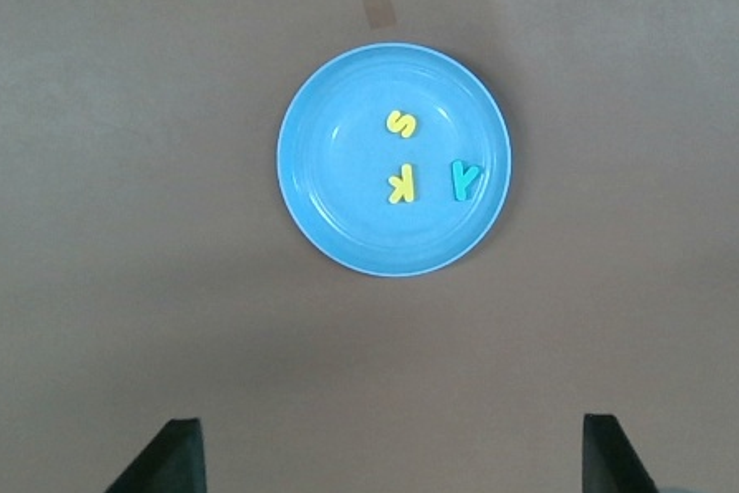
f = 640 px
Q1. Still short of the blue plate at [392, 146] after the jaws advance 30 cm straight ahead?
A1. Yes.

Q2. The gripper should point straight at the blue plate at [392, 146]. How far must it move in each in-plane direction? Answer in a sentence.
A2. Lining the jaws up with the blue plate at [392, 146] requires a translation of 2.9 cm left and 6.2 cm up.

